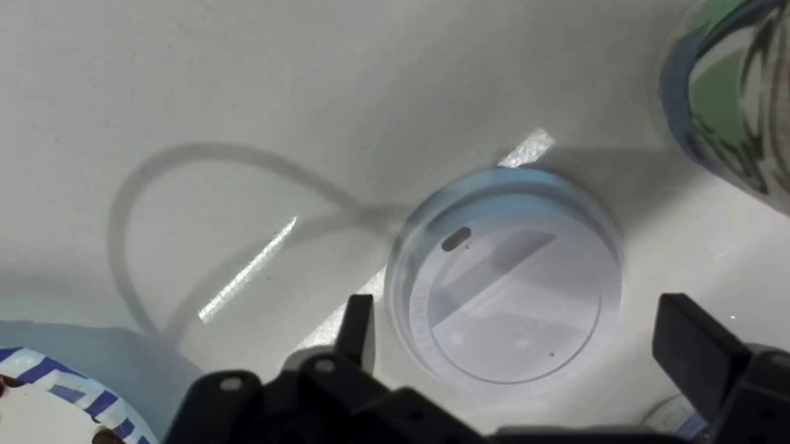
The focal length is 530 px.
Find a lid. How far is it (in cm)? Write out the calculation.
Position in the image: (509, 292)
Edges: (422, 366), (581, 187)
Apparent size = √((581 - 422)² + (366 - 187)²) = 239 px
Physical size ≈ 9.2 cm
Distance from the camera = focal length · physical size / apparent size = 530 · 9.2 / 239 = 20.4 cm
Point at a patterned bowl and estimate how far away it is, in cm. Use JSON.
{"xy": [37, 371], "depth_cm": 16.1}
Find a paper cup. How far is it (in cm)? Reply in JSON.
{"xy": [781, 119], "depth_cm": 10.9}
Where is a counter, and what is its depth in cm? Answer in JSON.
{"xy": [280, 69], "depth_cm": 17.0}
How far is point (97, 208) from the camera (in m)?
0.182
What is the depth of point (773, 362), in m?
0.115
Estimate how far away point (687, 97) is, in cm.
15.4
